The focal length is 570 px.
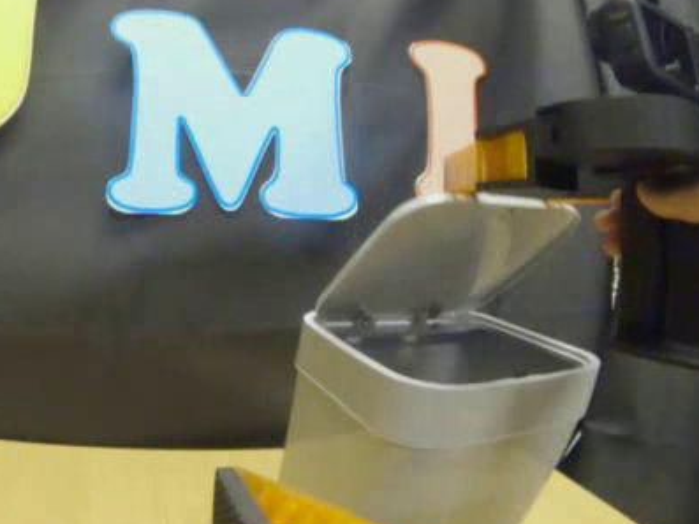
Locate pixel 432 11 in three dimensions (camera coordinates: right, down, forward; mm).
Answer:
(215, -532, 1025)

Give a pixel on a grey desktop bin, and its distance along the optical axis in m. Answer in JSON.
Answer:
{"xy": [435, 426], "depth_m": 0.357}

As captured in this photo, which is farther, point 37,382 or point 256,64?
point 256,64

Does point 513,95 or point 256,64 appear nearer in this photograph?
point 256,64

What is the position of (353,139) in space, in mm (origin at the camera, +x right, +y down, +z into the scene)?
(15, -222, 921)

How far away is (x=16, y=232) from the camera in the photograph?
66.9cm

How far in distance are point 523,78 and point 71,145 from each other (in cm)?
94.6

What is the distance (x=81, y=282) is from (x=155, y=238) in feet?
0.420

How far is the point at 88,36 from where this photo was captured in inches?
27.83

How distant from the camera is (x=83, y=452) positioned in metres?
0.690

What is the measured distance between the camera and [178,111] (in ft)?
2.511

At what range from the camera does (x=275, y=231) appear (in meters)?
0.848

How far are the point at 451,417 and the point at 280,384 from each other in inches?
21.75

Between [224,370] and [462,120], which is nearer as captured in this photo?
[224,370]

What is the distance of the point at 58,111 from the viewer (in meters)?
0.691

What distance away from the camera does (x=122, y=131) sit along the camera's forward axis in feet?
2.412

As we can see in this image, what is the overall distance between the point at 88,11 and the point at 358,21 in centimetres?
47.0

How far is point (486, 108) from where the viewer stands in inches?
42.80
